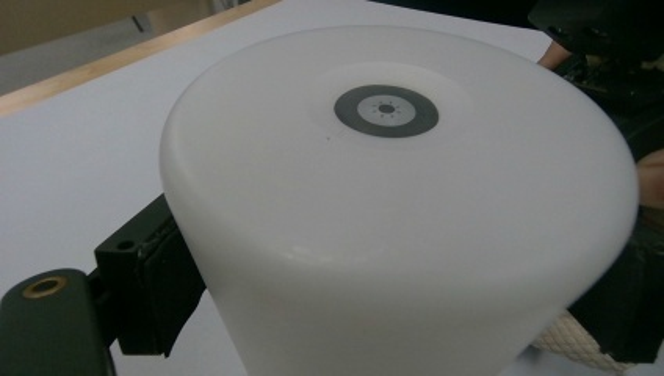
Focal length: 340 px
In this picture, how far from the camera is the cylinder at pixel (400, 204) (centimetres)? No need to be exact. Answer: 5 cm
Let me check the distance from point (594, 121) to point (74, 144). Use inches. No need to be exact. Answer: 12 in
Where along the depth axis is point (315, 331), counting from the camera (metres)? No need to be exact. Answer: 0.05 m
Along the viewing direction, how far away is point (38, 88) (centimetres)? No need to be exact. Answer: 34 cm
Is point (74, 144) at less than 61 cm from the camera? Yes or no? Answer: yes
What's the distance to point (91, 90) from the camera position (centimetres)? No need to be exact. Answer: 31 cm
